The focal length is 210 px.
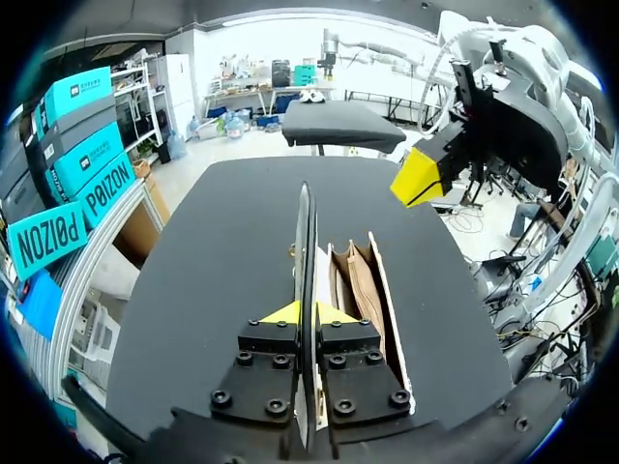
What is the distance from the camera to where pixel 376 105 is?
3.842 meters

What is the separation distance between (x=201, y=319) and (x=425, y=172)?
0.342 metres

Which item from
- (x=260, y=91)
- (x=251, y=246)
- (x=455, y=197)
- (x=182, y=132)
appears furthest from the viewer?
(x=260, y=91)

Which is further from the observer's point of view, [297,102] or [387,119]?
[387,119]

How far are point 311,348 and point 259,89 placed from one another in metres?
4.645

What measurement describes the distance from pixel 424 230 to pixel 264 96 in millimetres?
4477

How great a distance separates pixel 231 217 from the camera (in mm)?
450

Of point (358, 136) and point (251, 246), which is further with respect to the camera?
point (358, 136)

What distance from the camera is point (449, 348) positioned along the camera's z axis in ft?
0.739

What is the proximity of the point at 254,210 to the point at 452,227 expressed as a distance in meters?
1.739

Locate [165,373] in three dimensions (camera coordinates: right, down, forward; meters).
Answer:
(-0.214, 0.214, 0.191)

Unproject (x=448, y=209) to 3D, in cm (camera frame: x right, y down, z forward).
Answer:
(130.9, -19.9, 160.1)

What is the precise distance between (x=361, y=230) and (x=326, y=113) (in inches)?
46.60

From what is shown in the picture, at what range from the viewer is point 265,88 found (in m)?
3.476

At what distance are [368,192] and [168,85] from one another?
4085mm

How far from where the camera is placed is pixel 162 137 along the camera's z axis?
2651 millimetres

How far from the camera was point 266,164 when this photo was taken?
0.647 metres

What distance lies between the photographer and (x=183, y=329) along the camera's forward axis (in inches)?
9.92

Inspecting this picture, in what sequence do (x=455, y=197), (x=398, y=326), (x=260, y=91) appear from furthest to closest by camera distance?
(x=260, y=91), (x=455, y=197), (x=398, y=326)

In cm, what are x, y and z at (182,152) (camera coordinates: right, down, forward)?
(-212.8, -131.3, 278.1)

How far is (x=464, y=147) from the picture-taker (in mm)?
118

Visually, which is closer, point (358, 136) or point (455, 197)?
point (358, 136)

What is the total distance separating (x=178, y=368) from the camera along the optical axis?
202 mm
